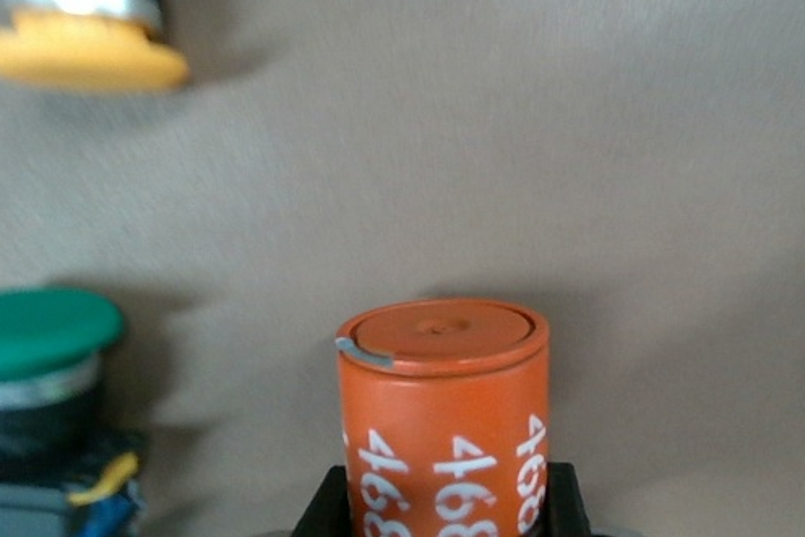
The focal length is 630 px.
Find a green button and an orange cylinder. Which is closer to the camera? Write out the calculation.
Green button: at (26, 335), depth ≈ 13.7 cm
Orange cylinder: at (442, 377), depth ≈ 11.4 cm
Depths: 11.4 < 13.7
Answer: orange cylinder
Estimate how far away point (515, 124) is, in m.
0.154
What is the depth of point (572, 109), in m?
0.153
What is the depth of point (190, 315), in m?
0.163
